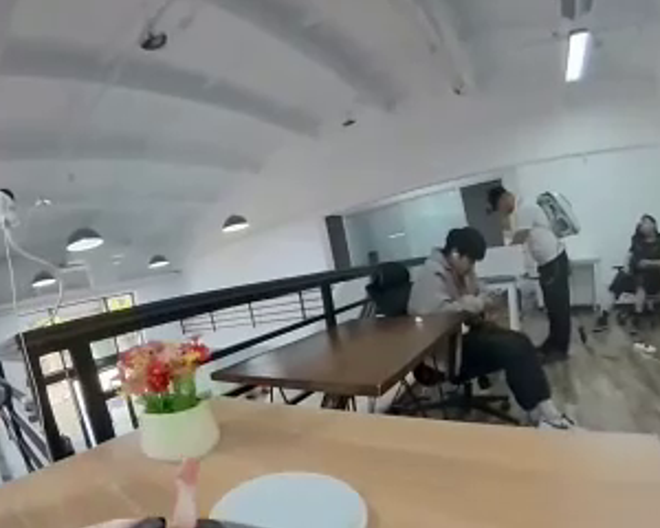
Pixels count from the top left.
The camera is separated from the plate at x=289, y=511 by 277 mm.
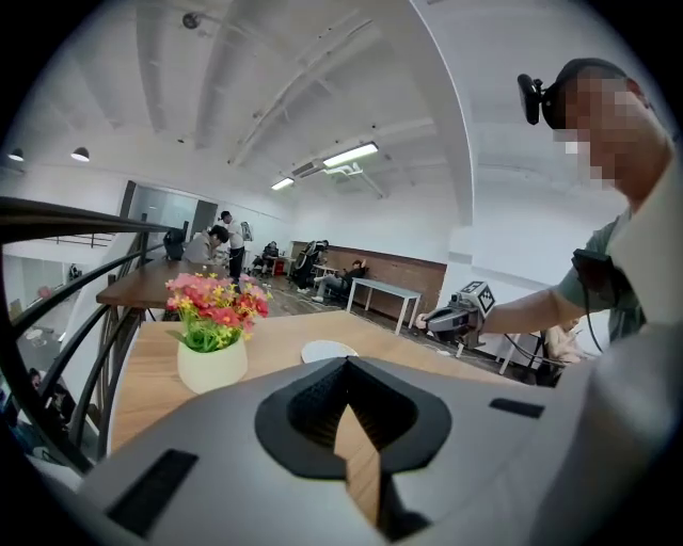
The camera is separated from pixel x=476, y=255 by 2329 mm.
